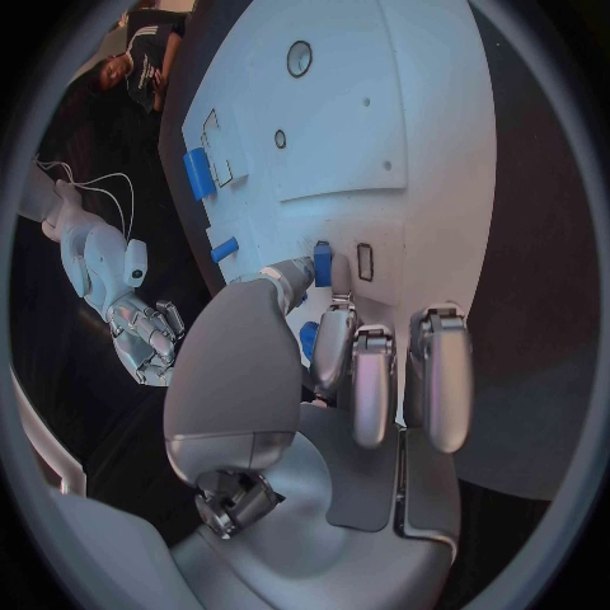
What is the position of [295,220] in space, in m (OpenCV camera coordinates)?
(-0.012, -0.064, 0.156)

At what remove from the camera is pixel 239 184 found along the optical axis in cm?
18.1

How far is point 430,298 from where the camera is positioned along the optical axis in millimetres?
110

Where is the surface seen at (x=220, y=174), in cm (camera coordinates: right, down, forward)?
(-10.0, -12.0, 16.2)

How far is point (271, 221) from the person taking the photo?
0.178 meters

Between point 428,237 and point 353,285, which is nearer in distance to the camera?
point 428,237

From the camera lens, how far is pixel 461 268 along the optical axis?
0.281ft

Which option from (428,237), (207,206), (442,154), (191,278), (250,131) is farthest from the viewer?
(191,278)

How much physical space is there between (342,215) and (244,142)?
0.123 m

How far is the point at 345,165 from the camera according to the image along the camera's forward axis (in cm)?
9.9

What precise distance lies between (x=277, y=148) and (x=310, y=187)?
0.043m

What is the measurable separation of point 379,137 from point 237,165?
14.3cm

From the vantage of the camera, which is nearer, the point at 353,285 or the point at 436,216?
the point at 436,216

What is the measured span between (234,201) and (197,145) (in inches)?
4.44

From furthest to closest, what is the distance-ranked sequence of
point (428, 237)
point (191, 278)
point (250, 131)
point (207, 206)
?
point (191, 278)
point (207, 206)
point (250, 131)
point (428, 237)

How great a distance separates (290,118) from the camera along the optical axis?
0.102 metres

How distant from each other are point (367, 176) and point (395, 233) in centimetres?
3.6

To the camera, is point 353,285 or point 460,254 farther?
point 353,285

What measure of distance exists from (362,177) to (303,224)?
0.068 m

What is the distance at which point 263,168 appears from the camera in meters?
0.147

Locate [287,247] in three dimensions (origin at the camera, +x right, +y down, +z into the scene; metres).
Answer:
(-0.021, -0.050, 0.180)

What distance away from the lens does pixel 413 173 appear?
0.080 meters

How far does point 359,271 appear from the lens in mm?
137
